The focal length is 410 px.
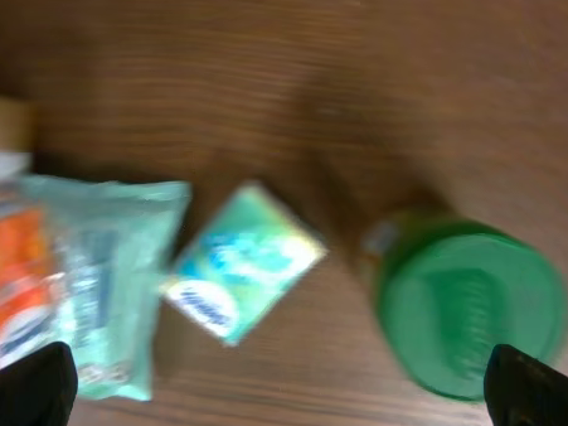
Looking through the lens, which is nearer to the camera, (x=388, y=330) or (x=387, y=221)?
(x=388, y=330)

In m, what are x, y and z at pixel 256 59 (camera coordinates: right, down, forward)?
(-0.015, -0.083, 0.221)

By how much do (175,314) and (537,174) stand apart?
0.720 feet

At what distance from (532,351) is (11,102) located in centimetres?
25.7

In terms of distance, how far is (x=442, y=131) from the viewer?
222 mm

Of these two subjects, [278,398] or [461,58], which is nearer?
[461,58]

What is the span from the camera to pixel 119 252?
0.669 feet

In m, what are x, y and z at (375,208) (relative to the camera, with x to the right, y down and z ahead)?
(0.051, -0.002, 0.230)

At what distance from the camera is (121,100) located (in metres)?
0.227

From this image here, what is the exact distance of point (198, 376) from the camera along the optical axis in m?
0.249

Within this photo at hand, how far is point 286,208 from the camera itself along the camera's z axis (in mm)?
232

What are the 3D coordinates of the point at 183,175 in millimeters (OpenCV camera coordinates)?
(-57, -21, 232)

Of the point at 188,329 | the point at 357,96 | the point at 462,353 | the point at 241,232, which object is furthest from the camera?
the point at 188,329

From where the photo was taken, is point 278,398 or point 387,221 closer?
point 387,221

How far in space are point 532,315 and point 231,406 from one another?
180 mm

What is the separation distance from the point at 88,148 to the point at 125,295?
0.290 ft

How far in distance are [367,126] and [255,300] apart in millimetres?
111

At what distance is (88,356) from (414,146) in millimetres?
203

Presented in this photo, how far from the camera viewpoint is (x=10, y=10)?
22.3 centimetres

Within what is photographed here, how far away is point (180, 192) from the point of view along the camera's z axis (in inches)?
8.90

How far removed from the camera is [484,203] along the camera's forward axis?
0.227 m

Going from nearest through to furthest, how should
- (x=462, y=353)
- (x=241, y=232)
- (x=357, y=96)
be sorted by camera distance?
(x=462, y=353) → (x=241, y=232) → (x=357, y=96)

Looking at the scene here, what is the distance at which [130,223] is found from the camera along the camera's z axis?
20.8cm
